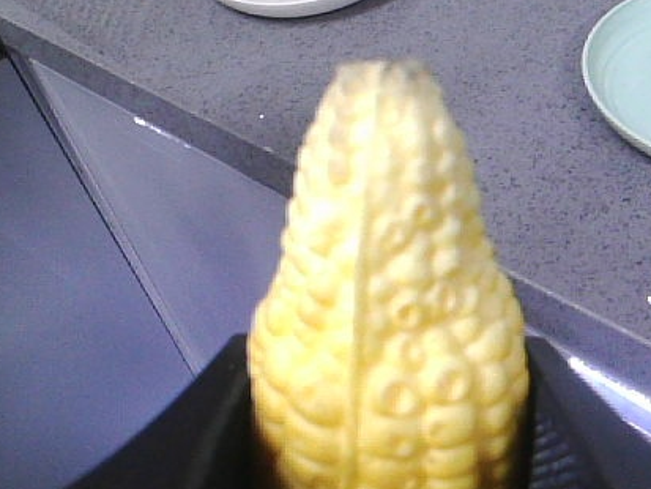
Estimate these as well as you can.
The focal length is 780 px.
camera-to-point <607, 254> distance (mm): 454
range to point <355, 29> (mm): 636
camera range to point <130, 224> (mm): 957
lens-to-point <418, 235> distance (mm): 91
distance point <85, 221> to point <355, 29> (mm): 479
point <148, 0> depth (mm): 717
